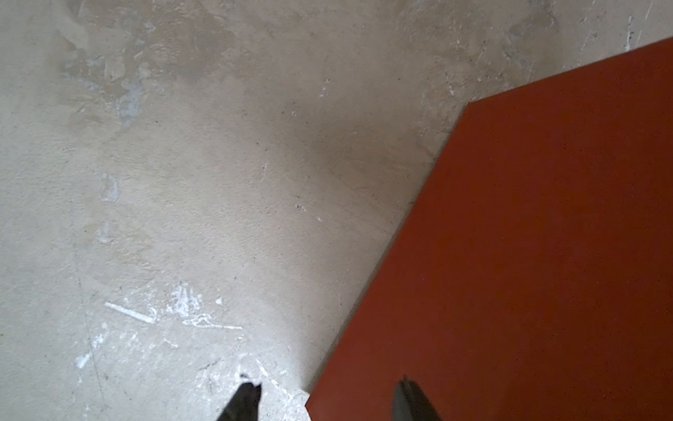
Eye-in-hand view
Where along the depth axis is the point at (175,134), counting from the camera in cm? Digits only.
19.5
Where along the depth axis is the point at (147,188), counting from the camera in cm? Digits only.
19.2
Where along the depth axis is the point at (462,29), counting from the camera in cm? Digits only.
23.6
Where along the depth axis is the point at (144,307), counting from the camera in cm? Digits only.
19.5
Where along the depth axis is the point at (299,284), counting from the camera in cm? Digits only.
21.6
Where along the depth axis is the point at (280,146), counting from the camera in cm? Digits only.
21.0
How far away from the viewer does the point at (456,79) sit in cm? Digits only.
23.7
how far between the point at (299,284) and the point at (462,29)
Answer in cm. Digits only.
19.1
